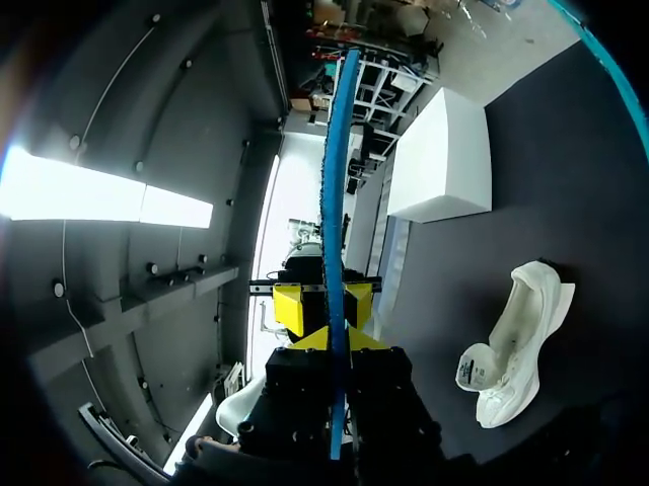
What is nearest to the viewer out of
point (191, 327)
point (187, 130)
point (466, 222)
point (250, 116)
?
point (466, 222)

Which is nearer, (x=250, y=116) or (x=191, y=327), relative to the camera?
(x=191, y=327)

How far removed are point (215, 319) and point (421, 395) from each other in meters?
5.25

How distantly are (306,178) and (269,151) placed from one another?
1.19 meters

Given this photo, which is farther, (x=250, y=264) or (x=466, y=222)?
(x=250, y=264)

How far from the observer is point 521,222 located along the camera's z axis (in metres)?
0.30

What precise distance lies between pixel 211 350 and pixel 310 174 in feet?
16.19

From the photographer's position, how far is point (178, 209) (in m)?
1.53

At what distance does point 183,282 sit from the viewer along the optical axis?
2.55 m

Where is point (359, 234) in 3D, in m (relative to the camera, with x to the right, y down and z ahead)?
(0.188, -0.142, 2.030)

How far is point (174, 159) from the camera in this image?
7.033ft

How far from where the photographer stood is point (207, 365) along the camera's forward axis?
3861mm

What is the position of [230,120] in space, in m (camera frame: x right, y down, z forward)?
(-2.161, -2.546, 3.258)

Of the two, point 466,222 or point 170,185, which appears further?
point 170,185

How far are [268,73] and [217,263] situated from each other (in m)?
4.16

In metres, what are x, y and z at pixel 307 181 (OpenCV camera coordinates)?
(-0.735, -1.552, 4.689)

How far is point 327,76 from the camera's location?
262.6cm

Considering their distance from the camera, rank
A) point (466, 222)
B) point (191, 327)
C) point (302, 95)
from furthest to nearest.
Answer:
point (302, 95)
point (191, 327)
point (466, 222)

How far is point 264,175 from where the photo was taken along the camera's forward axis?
14.993 ft

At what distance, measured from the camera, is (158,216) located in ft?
4.11

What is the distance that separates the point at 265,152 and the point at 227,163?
1.07 meters

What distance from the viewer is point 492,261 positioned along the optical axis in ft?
1.22

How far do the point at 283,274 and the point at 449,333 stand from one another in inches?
18.31
